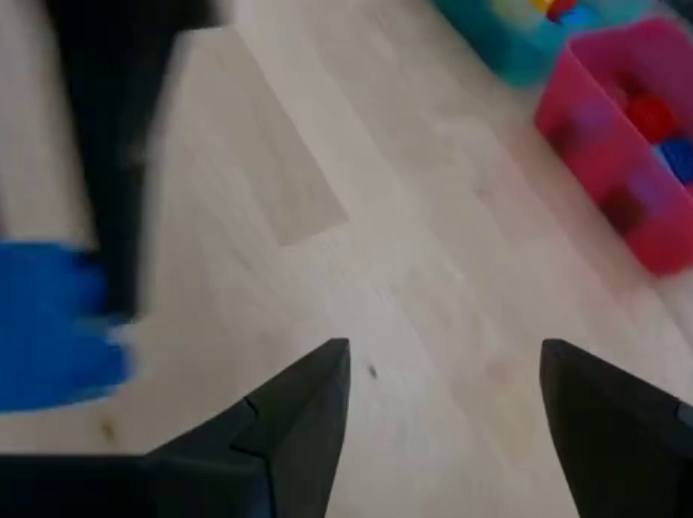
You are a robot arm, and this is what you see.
(1) In this picture, the blue block at x=26, y=331 is left of the gripper or right? Reply in plain English.
Solution: I'd say left.
(2) Camera-to-blue block at x=26, y=331 range? Reply in plain English.
Solution: 90 mm or so.
(3) In the gripper frame, how far must I translate up or down so I'm aligned with the blue block at x=26, y=331? Reply in plain English.
Solution: You need 14 mm up.
